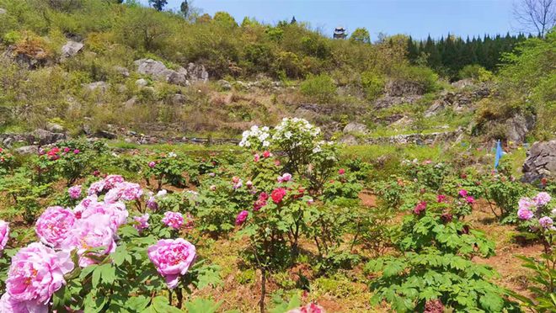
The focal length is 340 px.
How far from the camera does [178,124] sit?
59.4 feet

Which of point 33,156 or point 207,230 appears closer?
point 207,230

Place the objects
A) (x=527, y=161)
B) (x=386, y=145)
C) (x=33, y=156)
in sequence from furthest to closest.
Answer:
(x=386, y=145) > (x=527, y=161) > (x=33, y=156)

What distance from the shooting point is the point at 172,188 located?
7.51m

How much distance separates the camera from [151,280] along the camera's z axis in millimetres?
1326

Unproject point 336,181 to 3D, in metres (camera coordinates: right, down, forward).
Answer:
(0.86, 0.36, 4.95)

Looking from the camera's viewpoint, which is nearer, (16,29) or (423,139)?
(423,139)

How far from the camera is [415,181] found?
7277 millimetres

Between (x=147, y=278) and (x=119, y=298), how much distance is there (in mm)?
117

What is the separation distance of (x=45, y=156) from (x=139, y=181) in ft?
6.45

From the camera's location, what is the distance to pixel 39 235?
1278 mm

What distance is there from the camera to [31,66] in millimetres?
20453

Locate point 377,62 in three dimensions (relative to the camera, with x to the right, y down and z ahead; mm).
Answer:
(8720, -8204, 29547)

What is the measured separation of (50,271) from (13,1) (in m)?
32.9

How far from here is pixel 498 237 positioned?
17.0 ft

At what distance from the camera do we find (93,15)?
28406 millimetres

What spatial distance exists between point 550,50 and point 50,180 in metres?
18.4

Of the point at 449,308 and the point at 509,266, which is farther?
the point at 509,266

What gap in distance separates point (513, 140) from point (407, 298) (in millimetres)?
13564

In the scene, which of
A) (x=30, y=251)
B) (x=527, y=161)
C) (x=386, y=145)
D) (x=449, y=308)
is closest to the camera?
(x=30, y=251)

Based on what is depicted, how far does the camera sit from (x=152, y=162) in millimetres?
6574

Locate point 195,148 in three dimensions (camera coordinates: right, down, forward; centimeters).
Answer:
(-341, -33, 1388)

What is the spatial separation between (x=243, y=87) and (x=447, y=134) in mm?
14600
